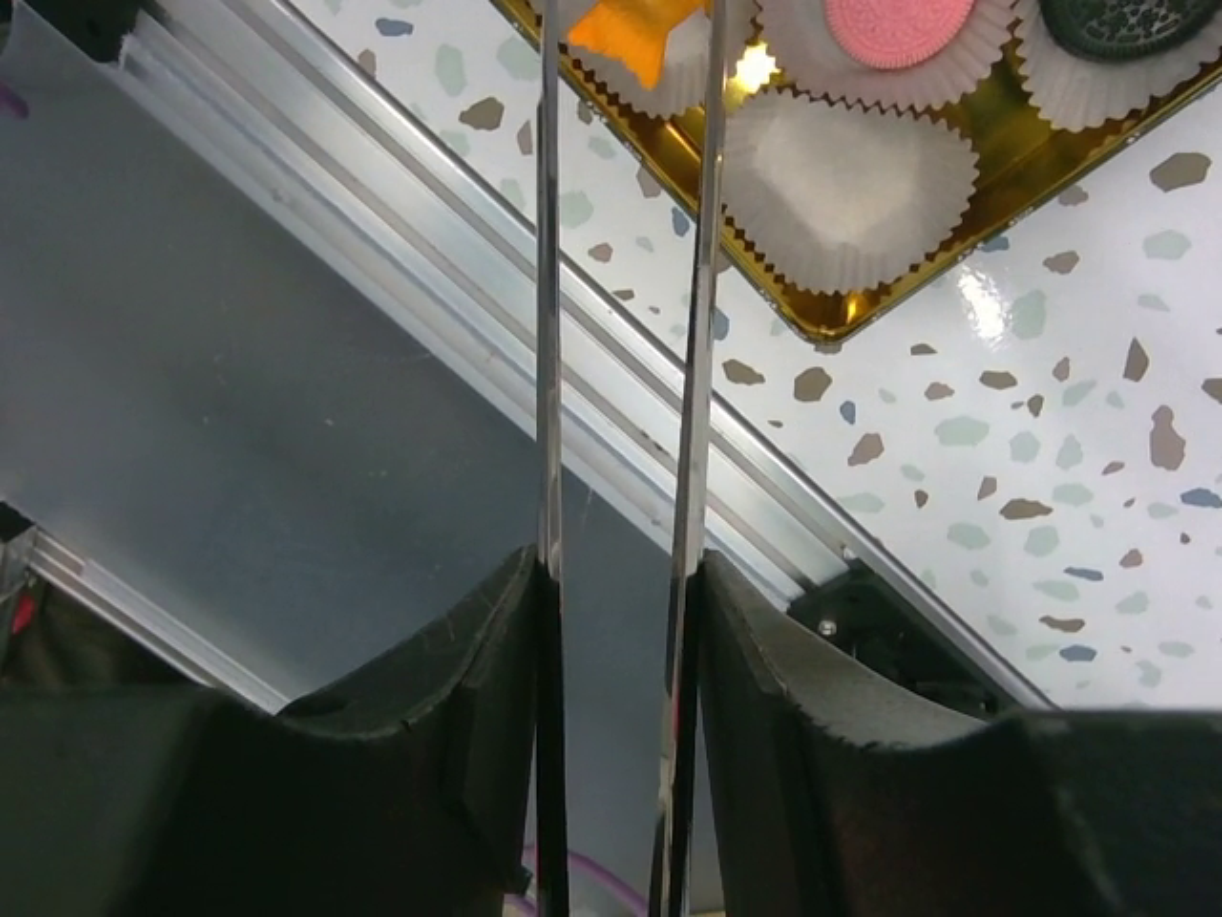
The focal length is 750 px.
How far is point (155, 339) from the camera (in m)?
0.430
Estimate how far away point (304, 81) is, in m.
0.314
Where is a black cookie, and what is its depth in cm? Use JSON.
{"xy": [1096, 29], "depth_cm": 21.3}
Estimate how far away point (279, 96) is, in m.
0.321
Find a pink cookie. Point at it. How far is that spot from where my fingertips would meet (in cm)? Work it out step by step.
Where the fingertips would meet: at (618, 560), depth ≈ 14.9 cm
Pink cookie: at (881, 33), depth ≈ 23.4 cm
Forward = object depth - fingertip depth = 23.4 - 14.9 = 8.5 cm
Right of the fingertips ≈ 8.2 cm
Down from the fingertips ≈ -15.5 cm
Straight-line distance = √(forward² + right² + down²) = √(8.5² + 8.2² + (-15.5)²) = 19.5 cm
